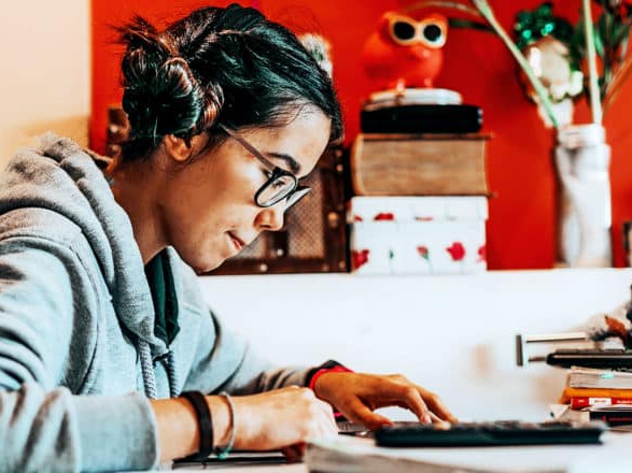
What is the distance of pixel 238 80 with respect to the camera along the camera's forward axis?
3.78 feet

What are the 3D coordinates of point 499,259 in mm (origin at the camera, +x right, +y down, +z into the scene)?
(391, 49, 2020)

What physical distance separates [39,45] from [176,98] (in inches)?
31.0

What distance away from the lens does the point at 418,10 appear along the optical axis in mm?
2013

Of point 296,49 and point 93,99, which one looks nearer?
point 296,49

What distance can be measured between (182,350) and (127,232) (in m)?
0.36

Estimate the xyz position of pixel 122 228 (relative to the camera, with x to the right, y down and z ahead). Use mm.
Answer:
(-220, -9, 1082)

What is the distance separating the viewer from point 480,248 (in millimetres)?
1668

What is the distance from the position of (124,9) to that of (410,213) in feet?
2.31

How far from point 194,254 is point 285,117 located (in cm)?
21

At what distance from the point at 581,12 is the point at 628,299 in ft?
2.05

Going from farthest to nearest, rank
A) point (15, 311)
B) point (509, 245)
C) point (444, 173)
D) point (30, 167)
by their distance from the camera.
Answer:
point (509, 245) > point (444, 173) > point (30, 167) > point (15, 311)

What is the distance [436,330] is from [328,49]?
0.55 m

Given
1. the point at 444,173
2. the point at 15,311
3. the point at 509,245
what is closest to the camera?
the point at 15,311

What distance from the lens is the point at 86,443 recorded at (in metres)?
0.79

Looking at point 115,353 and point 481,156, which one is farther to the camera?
point 481,156

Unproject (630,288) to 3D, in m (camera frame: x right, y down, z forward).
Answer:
(0.51, 0.08, 1.53)

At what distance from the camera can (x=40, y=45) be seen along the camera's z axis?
1776 millimetres

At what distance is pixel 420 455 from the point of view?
71 cm

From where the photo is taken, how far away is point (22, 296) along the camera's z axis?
85 cm

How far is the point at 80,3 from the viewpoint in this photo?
5.97 feet

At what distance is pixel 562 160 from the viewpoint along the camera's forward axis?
5.91 ft

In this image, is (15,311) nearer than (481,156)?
Yes
